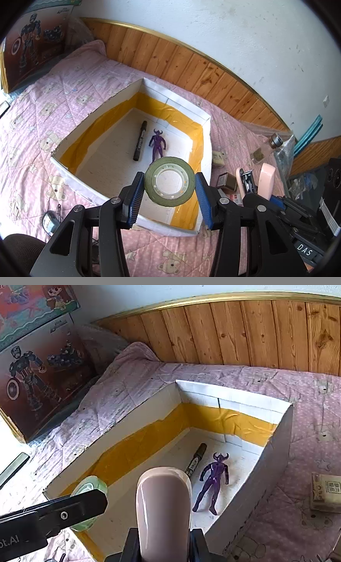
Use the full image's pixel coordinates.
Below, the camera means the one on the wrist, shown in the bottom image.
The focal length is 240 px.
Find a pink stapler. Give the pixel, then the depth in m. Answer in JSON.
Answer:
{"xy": [164, 525], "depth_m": 0.092}

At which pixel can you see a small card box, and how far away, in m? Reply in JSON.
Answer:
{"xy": [335, 492], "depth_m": 0.269}

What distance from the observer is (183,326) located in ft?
2.452

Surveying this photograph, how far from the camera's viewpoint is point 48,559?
0.320 metres

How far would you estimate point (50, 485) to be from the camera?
302 millimetres

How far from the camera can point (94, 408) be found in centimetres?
74.4

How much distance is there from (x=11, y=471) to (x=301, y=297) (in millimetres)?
965

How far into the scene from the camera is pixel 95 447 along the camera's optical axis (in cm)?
35.0

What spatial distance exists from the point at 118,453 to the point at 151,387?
1.289ft

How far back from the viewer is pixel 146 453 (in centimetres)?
43.2

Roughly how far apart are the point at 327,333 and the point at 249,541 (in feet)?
1.822

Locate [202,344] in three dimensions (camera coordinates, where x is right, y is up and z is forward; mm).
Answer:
(104, 265, 751)

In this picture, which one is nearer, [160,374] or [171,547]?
[171,547]

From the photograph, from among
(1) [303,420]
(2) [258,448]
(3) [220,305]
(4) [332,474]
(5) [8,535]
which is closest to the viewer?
(5) [8,535]

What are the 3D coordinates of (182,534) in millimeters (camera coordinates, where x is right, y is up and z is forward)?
(5, -46, 92)

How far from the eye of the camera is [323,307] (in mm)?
461

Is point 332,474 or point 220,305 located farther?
point 220,305

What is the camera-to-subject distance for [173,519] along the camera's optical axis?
9.2 centimetres

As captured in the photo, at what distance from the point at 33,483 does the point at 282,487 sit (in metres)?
0.570
